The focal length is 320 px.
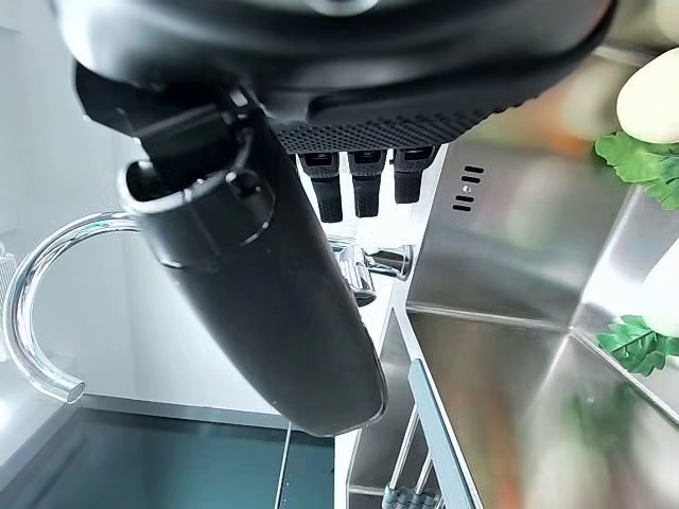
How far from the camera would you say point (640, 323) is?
0.871ft

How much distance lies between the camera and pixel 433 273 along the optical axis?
0.36 metres

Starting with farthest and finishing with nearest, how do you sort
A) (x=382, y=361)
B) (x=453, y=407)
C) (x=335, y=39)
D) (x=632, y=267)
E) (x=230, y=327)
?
1. (x=382, y=361)
2. (x=632, y=267)
3. (x=453, y=407)
4. (x=230, y=327)
5. (x=335, y=39)

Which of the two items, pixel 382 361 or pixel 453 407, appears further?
pixel 382 361

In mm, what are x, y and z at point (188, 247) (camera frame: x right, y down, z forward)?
(-26, -3, 54)

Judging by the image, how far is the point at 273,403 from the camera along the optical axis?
3.34 inches

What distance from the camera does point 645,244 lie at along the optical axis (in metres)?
0.30

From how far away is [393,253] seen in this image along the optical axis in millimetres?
374

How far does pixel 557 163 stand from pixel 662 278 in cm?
13.5

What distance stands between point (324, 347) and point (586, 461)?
0.25m

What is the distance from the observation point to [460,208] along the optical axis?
1.106 ft

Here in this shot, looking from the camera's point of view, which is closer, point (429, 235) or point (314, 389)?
point (314, 389)

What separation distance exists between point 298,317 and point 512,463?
0.703ft

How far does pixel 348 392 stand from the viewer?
0.09m

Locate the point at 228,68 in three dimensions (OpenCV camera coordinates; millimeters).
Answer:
(-16, -28, 47)

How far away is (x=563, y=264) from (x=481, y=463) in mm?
245

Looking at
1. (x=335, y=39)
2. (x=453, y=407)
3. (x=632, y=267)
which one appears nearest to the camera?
(x=335, y=39)

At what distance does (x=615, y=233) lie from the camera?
12.86 inches

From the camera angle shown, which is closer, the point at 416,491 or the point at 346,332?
the point at 346,332

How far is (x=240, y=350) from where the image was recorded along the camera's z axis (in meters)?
0.07

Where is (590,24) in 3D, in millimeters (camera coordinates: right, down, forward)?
(38, -36, 49)

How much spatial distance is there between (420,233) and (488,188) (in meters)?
0.08

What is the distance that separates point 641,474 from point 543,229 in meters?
0.22
